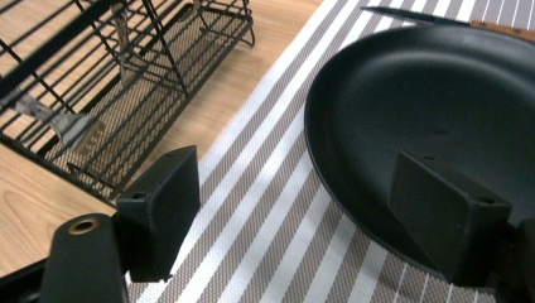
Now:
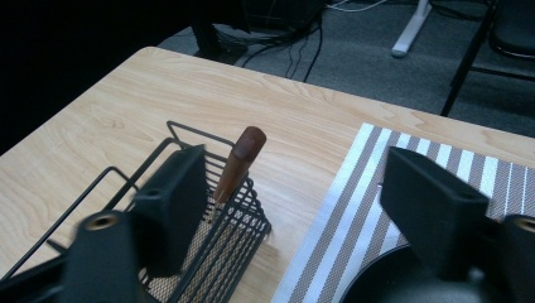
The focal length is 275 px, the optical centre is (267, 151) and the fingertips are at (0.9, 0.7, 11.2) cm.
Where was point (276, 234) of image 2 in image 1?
[261, 48]
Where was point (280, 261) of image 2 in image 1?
[263, 66]
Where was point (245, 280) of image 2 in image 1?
[226, 80]
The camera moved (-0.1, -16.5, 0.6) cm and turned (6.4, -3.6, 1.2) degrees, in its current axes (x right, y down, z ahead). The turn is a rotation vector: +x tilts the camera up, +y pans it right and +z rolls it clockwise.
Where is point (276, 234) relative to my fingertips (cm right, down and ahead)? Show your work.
Match in image 1: (261, 48)
Lens distortion: small
Without the rotation = (261, 48) rotated by (-6.4, 3.6, -1.2) degrees = (276, 82)
Disparity in y = 82 - 234 = -152 px
Pixels from centre = 82 - 151 = -69 px
Depth = (focal length × move down - pixels from centre × move ahead) / disparity = (275 × (-16.5) - (-69) × 0.6) / (-152) = (-4537.5 - (-41.4)) / (-152) = -4496.1 / (-152) = 29.6 cm
Right of the camera = (x - centre x) × depth / focal length = (276 - 267) × 29.6 / 275 = 1.0 cm
Down from the camera = (y - centre y) × depth / focal length = (234 - 151) × 29.6 / 275 = 8.9 cm
From the fingertips = (right, down, depth) - fingertips = (1.0, 8.9, 29.6) - (0.9, 0.7, 11.2) = (0.1, 8.2, 18.4) cm
Would closing now pinch that exact spot? no
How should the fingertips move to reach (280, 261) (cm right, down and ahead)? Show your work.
Match in image 1: (263, 66)
Lens distortion: small
Without the rotation = (263, 66) rotated by (-6.4, 3.6, -1.2) degrees = (279, 99)
Disparity in y = 99 - 261 = -162 px
Pixels from centre = 99 - 151 = -52 px
Depth = (focal length × move down - pixels from centre × move ahead) / disparity = (275 × (-16.5) - (-52) × 0.6) / (-162) = (-4537.5 - (-31.2)) / (-162) = -4506.3 / (-162) = 27.8 cm
Right of the camera = (x - centre x) × depth / focal length = (280 - 267) × 27.8 / 275 = 1.3 cm
Down from the camera = (y - centre y) × depth / focal length = (261 - 151) × 27.8 / 275 = 11.1 cm
From the fingertips = (right, down, depth) - fingertips = (1.3, 11.1, 27.8) - (0.9, 0.7, 11.2) = (0.4, 10.4, 16.6) cm
Would closing now pinch that exact spot? no
